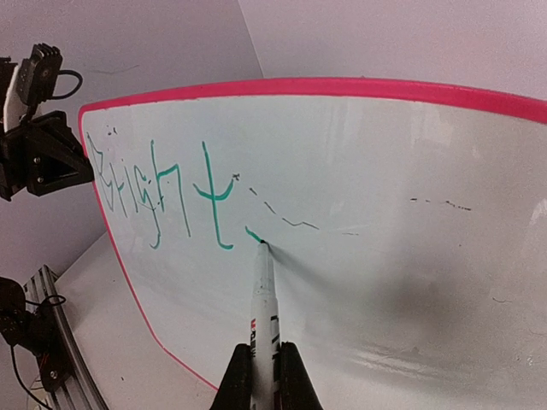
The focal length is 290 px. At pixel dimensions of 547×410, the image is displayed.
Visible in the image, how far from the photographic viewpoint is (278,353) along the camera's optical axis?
0.272ft

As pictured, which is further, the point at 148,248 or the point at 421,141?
the point at 148,248

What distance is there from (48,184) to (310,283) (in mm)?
263

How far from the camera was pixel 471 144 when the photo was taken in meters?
0.067

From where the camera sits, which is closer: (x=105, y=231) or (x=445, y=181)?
(x=445, y=181)

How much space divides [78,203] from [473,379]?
65.9 cm

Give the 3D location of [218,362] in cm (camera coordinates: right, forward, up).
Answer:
(-4.4, 23.0, -13.6)

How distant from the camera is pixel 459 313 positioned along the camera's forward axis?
0.086m

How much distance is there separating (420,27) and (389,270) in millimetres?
512

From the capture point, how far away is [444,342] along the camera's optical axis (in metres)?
0.093

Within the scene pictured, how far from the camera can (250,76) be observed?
2.475ft

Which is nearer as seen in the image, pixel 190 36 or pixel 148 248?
pixel 148 248

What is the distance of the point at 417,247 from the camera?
8.8 cm

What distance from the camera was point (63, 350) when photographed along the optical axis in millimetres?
363

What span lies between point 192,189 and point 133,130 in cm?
5.9

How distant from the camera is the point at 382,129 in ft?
0.267

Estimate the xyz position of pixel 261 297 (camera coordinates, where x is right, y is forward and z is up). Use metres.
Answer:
(-0.002, 0.105, -0.034)

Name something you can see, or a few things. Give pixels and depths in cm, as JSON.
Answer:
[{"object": "board", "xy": [402, 162], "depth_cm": 8.2}, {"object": "marker", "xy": [262, 295], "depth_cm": 10.5}]
